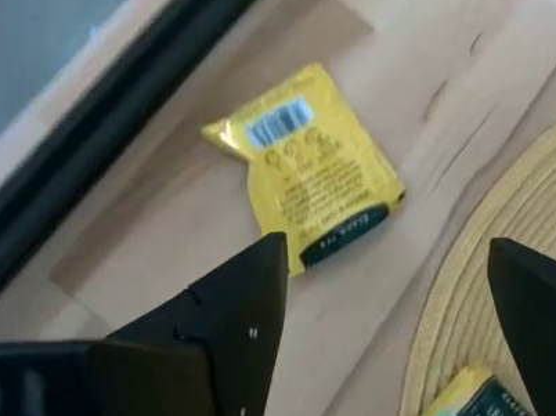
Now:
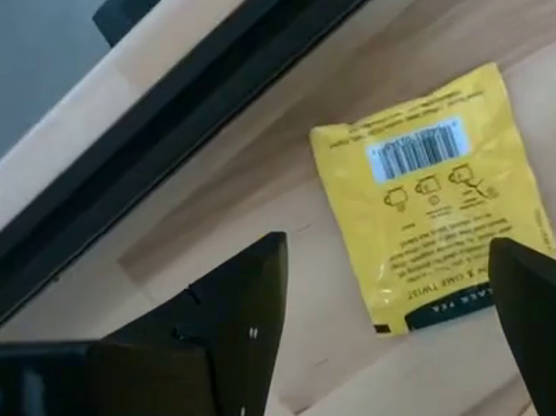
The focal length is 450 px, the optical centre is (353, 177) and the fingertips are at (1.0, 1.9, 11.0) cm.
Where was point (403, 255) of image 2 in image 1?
[289, 202]
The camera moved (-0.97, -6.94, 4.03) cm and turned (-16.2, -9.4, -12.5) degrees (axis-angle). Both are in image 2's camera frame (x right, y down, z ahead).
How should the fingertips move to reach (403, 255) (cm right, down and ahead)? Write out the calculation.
Match in image 1: (289, 202)
Lens distortion: small
With the camera's turn undone = (289, 202) rotated by (16.2, 9.4, 12.5) degrees = (373, 67)
Shift in y = 67 - 255 = -188 px
Pixels from centre = 67 - 177 = -110 px
Depth = (focal length * move down - pixels from centre * move ahead) / shift = (450 * (-6.94) - (-110) * 4.03) / (-188) = (-3123 - (-443.3)) / (-188) = -2679.7 / (-188) = 14.3 cm
Right of the camera = (x - centre x) * depth / focal length = (403 - 353) * 14.3 / 450 = 1.6 cm
Down from the camera = (y - centre y) * depth / focal length = (255 - 177) * 14.3 / 450 = 2.5 cm
From the fingertips = (right, down, depth) - fingertips = (1.6, 2.5, 14.3) - (1.0, 1.9, 11.0) = (0.6, 0.6, 3.3) cm
Would the fingertips close on that exact spot? no
